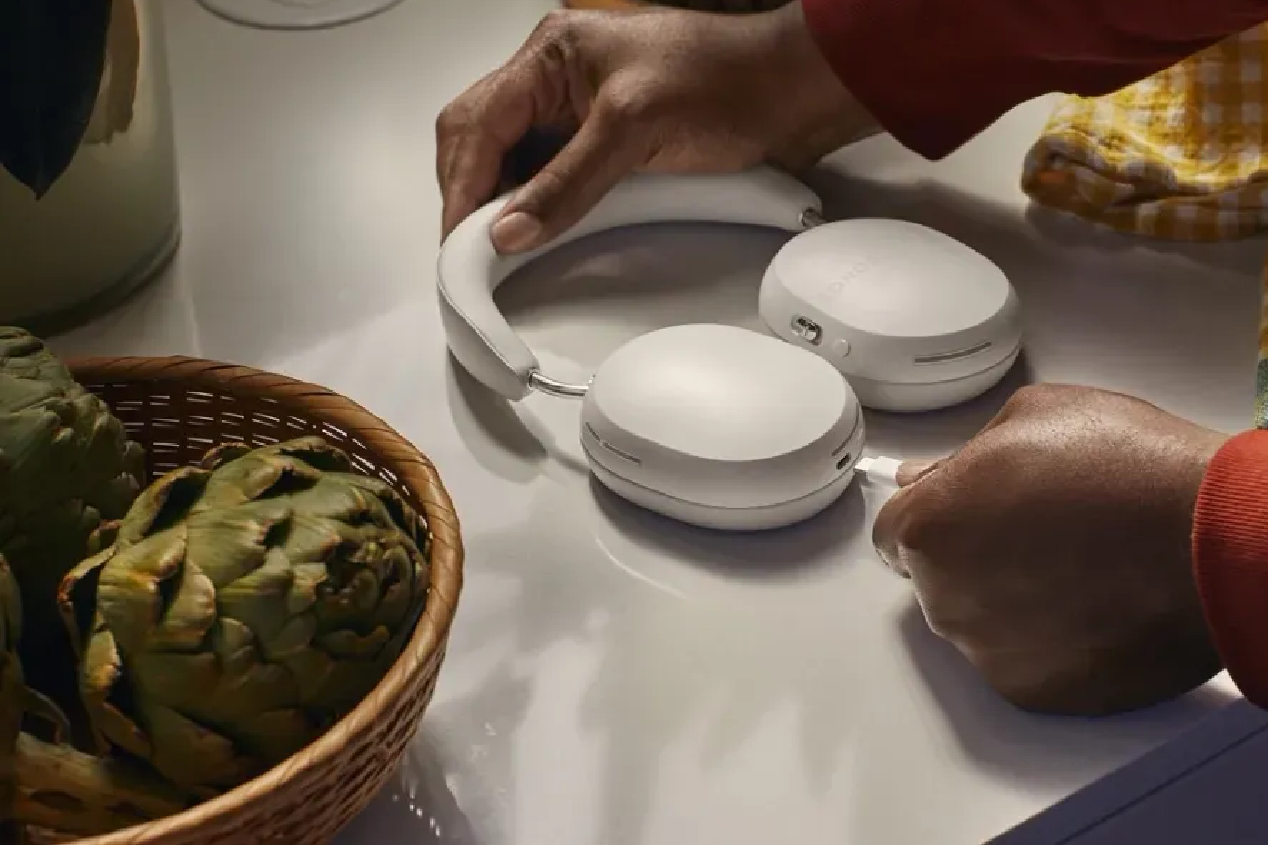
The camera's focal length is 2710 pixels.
The overall length of the white over-ear headphone at (745, 381) works out to 191 millimeters.
Width-wise, the green artichoke at (245, 611) comes in at 105 millimeters.
Between the white over-ear headphone at (745, 381) and the green artichoke at (245, 611), the distance is 224 millimeters.
In this photo, of the green artichoke at (245, 611) and the white over-ear headphone at (745, 381), the one closer to the camera is the green artichoke.
